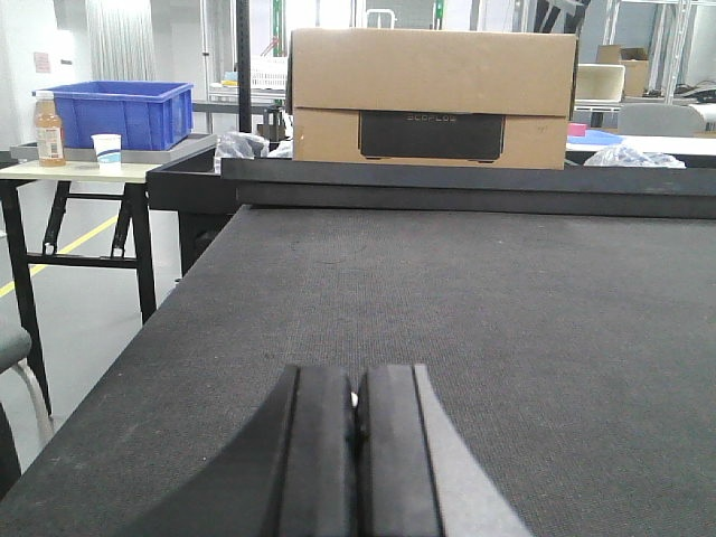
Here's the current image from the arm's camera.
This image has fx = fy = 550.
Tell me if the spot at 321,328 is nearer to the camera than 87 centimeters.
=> yes
